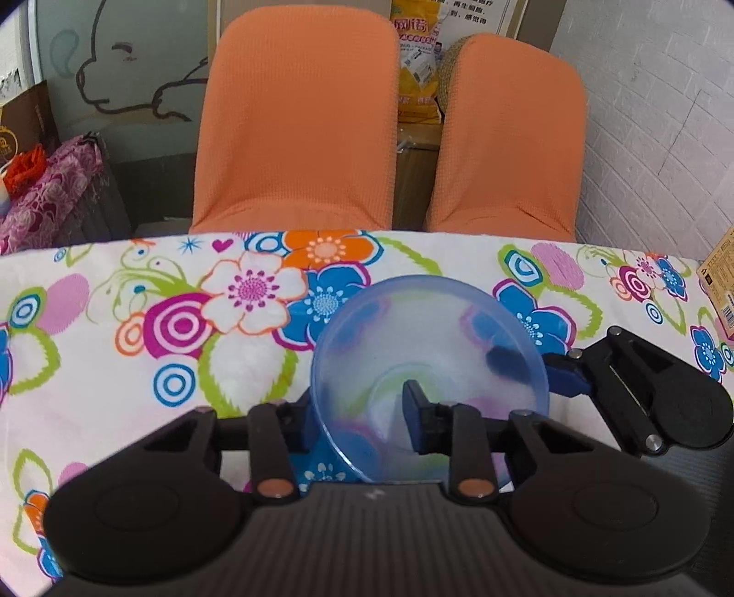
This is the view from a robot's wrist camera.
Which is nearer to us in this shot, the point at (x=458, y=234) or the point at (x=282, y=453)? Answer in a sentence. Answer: When the point at (x=458, y=234) and the point at (x=282, y=453) are compared by distance to the camera, the closer is the point at (x=282, y=453).
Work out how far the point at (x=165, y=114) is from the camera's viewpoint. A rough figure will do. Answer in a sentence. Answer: In camera coordinates, the point at (x=165, y=114) has a depth of 891 millimeters.
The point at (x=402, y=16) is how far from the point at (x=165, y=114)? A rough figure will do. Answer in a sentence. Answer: The Euclidean distance from the point at (x=165, y=114) to the point at (x=402, y=16) measures 848 millimeters.
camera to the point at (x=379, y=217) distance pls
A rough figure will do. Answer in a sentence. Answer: In this image, the depth of the point at (x=379, y=217) is roughly 630 millimeters.
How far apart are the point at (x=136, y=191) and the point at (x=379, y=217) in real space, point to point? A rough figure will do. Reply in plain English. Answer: Straight-line distance, the point at (x=136, y=191) to the point at (x=379, y=217): 1127 millimeters.
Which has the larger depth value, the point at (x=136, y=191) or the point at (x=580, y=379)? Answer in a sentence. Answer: Of the two, the point at (x=136, y=191) and the point at (x=580, y=379), the farther is the point at (x=136, y=191).
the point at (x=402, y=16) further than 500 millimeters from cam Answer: Yes
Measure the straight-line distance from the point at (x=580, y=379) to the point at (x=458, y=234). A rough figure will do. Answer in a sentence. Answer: The vector from the point at (x=580, y=379) to the point at (x=458, y=234) has a length of 172 millimeters.
